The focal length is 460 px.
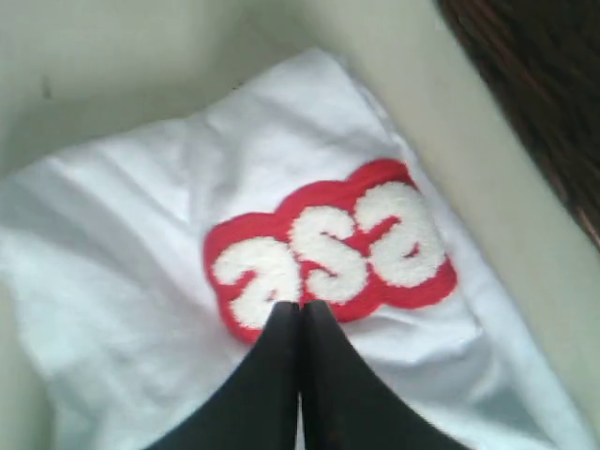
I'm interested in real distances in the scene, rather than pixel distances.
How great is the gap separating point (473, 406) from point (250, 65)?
0.205 meters

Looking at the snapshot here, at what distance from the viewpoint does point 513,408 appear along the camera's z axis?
0.233m

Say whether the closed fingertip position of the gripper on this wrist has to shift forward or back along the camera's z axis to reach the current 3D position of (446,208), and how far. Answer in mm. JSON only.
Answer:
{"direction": "forward", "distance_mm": 122}

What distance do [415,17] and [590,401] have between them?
22.3cm

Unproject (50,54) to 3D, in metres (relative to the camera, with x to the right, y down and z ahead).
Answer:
(-0.127, -0.078, 0.239)

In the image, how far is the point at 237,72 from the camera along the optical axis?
0.802ft

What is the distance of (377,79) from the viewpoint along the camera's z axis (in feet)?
0.813

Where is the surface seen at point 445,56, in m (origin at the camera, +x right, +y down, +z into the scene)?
(0.078, -0.080, 0.247)

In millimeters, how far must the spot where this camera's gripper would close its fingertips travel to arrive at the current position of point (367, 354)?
110

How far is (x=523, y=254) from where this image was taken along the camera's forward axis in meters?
0.249

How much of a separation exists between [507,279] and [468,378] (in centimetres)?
5.5

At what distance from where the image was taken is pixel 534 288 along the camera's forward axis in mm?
247

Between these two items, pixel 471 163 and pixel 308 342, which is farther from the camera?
pixel 471 163

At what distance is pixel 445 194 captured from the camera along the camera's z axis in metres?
0.242

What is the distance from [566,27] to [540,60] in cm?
2.2

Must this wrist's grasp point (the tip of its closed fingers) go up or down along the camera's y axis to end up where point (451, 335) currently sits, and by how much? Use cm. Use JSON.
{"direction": "down", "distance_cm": 3.1}

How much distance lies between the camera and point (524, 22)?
0.714 feet

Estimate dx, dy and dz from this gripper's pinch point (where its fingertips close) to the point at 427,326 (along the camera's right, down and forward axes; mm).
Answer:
(63, 26, 105)

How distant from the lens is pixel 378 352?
219 mm

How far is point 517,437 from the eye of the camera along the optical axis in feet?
0.752

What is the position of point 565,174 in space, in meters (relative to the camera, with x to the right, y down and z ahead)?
(0.139, -0.017, 0.243)

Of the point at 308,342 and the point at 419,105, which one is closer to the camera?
the point at 308,342

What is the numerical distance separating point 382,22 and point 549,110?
0.096 metres

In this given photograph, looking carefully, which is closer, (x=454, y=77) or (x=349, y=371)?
(x=349, y=371)

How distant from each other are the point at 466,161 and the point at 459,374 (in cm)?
10.8
